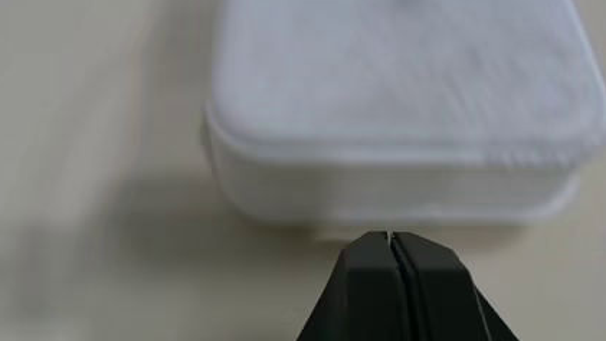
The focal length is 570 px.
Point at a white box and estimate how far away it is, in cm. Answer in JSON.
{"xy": [409, 78], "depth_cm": 10.9}
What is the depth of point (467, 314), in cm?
6.7
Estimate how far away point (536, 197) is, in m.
0.11
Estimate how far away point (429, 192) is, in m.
0.11
